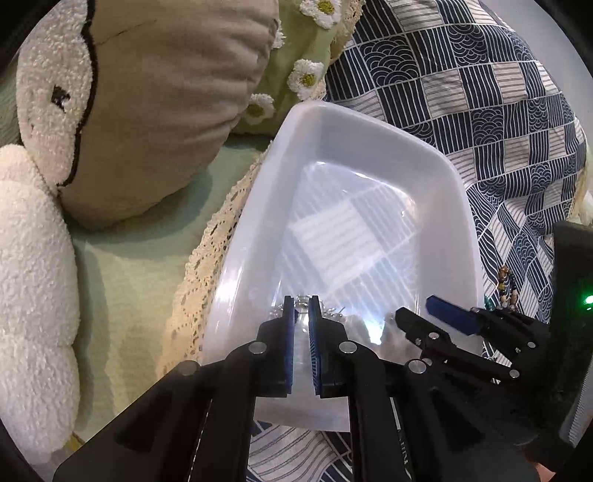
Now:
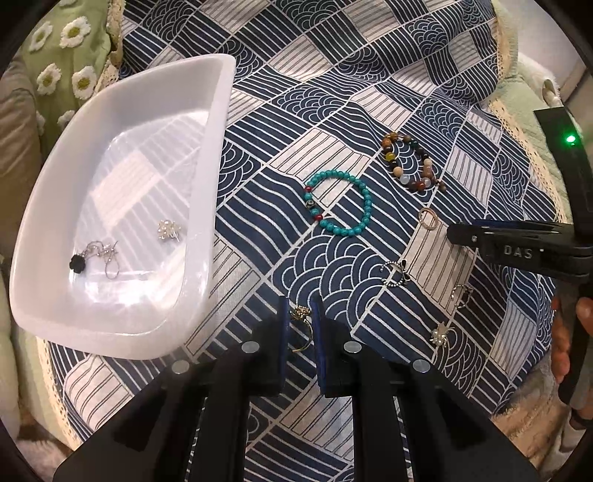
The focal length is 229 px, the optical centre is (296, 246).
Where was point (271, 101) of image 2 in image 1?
hidden
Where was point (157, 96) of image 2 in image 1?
[377, 153]
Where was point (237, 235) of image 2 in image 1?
hidden
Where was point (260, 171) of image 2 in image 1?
hidden
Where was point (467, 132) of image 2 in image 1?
[534, 265]
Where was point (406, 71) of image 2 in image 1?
[513, 200]
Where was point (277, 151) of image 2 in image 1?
hidden
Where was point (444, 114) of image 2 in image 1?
[526, 248]
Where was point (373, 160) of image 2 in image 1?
[495, 288]
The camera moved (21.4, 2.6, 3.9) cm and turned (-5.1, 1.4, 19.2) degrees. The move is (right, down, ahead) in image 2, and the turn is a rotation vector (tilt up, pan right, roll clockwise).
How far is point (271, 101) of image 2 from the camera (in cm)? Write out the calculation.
Same point in image 1: hidden, so can't triangulate
Depth ~ 23.7 cm
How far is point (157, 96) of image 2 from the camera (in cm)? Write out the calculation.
Same point in image 1: (377, 153)
Lens distortion: too large to triangulate
Depth ~ 19.3 cm
